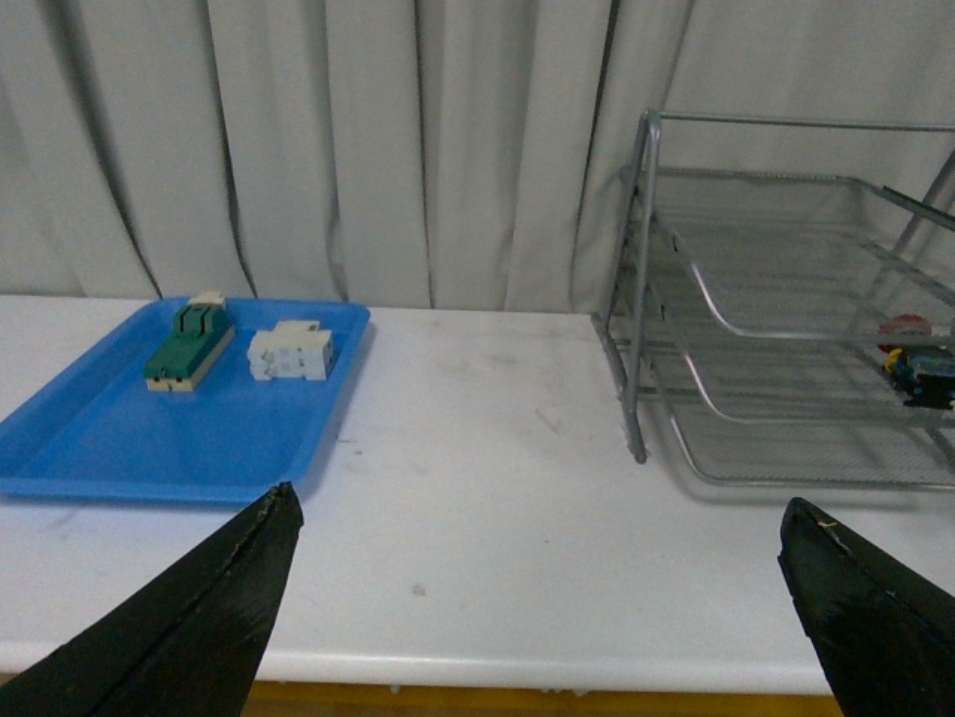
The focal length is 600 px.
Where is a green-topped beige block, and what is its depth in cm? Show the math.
Pixel: (187, 341)
Opposite edges: (171, 332), (214, 364)
Size in the image = sqrt((214 - 171)**2 + (364 - 332)**2) = 54 px
True size ~ 5.9 cm
Distance = focal length * true size / size in the image = 600 * 5.9 / 54 = 65.6 cm
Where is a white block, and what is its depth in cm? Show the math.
Pixel: (291, 354)
Opposite edges: (248, 350), (333, 350)
Size in the image = 333 - 248 = 85 px
True size ~ 8.4 cm
Distance = focal length * true size / size in the image = 600 * 8.4 / 85 = 59.3 cm
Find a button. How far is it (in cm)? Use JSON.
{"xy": [913, 363], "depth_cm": 46.5}
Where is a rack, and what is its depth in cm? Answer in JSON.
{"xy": [642, 299], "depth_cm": 52.2}
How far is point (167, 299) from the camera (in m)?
0.721
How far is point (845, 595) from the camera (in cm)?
8.3
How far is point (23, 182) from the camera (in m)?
0.675
